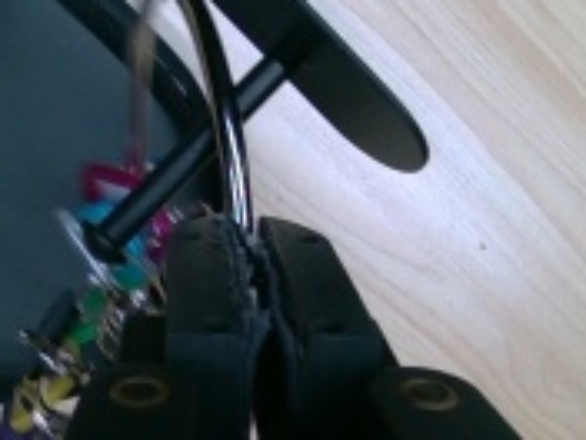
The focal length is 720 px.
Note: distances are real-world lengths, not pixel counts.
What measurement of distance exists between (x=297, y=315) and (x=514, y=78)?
27.7 cm

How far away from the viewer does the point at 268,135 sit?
0.304 metres

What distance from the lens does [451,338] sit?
0.334 meters

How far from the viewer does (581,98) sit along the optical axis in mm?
346

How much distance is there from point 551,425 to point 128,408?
0.323m

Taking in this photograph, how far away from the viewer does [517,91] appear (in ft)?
1.105

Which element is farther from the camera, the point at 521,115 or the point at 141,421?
the point at 521,115

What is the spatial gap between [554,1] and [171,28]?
17.0 cm

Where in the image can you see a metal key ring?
(231, 105)

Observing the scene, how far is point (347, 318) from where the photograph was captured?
8.5cm

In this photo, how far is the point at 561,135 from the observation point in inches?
13.55

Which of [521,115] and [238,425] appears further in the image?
[521,115]

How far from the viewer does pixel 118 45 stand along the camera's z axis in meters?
0.280

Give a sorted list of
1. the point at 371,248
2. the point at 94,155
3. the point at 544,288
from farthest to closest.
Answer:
the point at 544,288 > the point at 371,248 > the point at 94,155

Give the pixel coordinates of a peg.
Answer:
(168,178)

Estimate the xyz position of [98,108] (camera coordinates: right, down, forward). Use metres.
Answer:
(-0.077, -0.044, 0.279)

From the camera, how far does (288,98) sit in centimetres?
30.6

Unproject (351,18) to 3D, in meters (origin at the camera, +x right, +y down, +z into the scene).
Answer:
(0.022, -0.084, 0.313)

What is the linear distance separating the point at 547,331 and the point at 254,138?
0.533 feet
